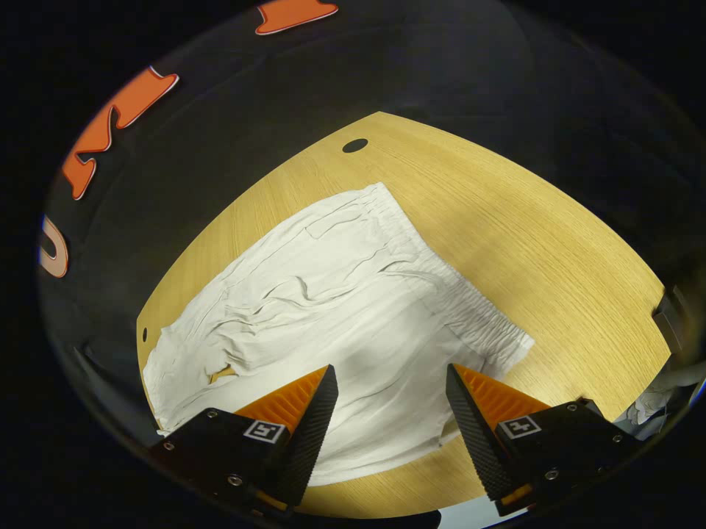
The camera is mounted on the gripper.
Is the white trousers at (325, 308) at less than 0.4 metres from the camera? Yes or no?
Yes
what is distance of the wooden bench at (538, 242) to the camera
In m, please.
About 0.18 metres
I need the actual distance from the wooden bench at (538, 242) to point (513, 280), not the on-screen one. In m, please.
About 0.06 metres
